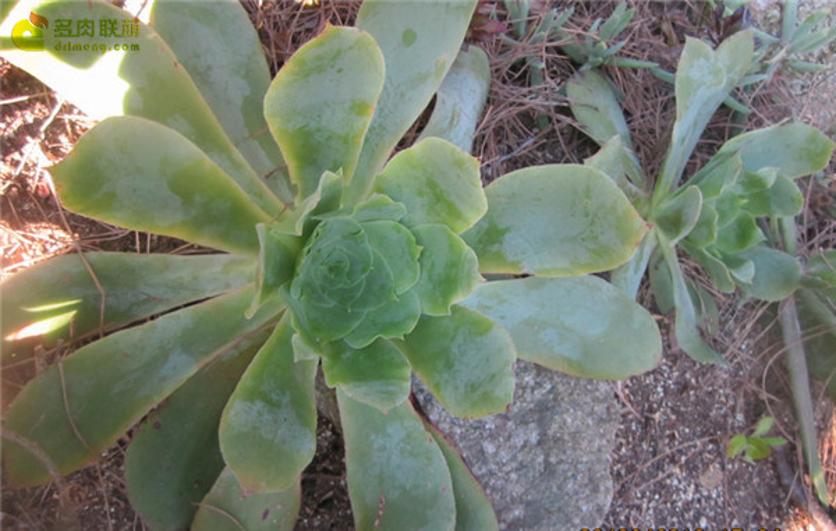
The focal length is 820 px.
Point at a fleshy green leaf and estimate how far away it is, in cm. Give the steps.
Position in the image: (158, 187)
Opposite edges: (71, 154), (266, 220)
Size in pixels = √((266 − 71)² + (220 − 154)²) = 206 px
Real size ≈ 11.0 cm
Depth = focal length × real size / size in pixels = 820 × 11.0 / 206 = 43.8 cm
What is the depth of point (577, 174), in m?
0.456
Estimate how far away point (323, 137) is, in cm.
46.3
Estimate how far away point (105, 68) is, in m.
0.466
